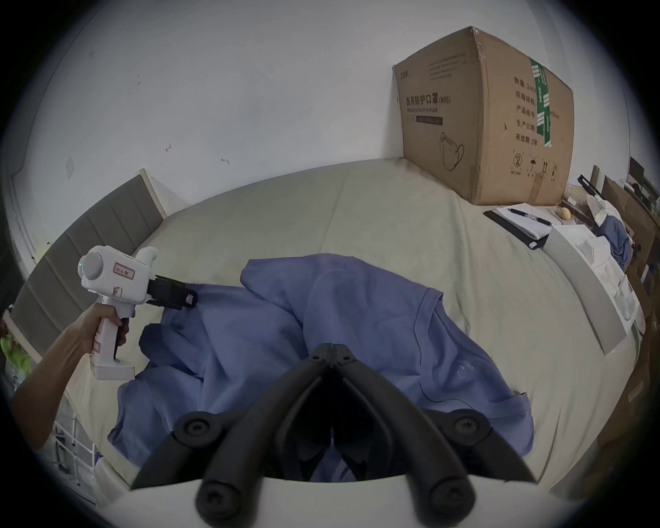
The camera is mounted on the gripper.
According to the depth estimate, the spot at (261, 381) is 0.16 m from the camera.
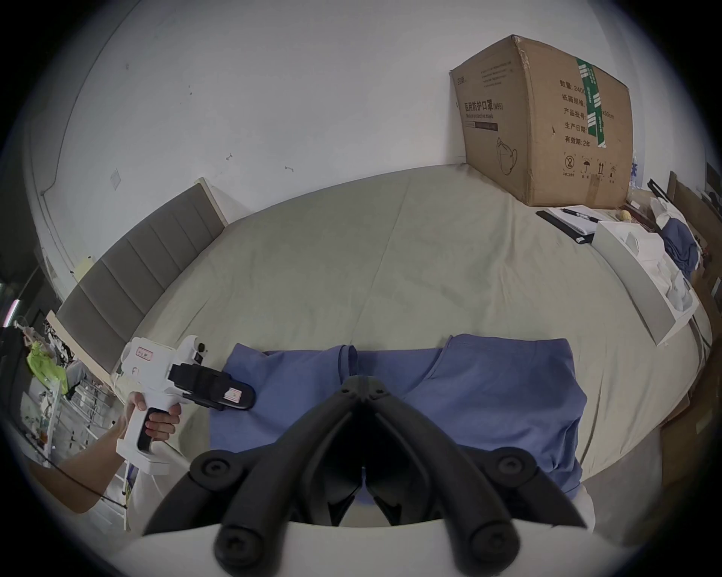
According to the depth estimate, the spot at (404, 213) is 0.55 m from the camera.
